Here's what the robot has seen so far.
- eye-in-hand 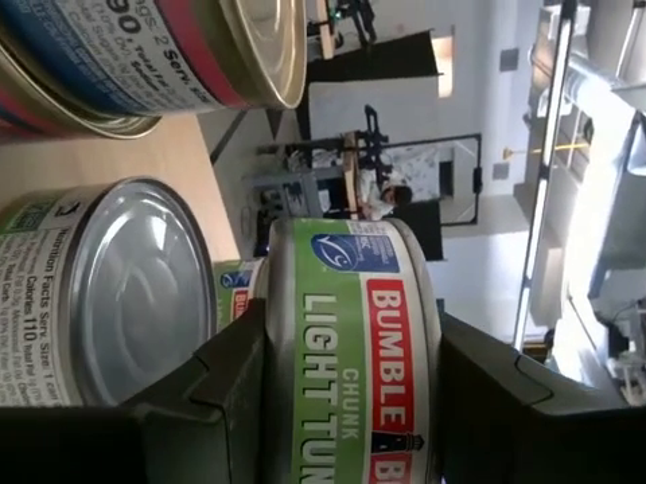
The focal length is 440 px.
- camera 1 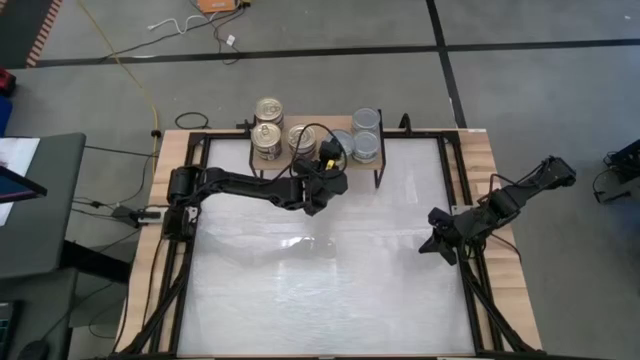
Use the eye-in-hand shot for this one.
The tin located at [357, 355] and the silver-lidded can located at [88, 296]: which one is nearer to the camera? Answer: The tin
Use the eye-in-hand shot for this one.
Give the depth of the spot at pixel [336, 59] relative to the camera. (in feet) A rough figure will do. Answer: 13 feet
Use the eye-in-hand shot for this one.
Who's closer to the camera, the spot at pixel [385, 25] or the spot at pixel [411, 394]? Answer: The spot at pixel [411, 394]
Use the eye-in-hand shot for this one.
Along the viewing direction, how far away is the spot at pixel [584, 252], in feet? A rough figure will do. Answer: 12 feet
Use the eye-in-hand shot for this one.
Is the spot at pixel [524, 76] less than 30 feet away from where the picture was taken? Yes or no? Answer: Yes
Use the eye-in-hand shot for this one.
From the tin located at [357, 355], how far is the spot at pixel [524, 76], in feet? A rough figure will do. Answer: 15 feet
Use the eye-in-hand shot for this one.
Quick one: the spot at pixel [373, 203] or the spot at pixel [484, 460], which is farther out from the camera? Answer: The spot at pixel [373, 203]
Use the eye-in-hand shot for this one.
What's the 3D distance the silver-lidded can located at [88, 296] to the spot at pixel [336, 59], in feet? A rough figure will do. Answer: 13 feet
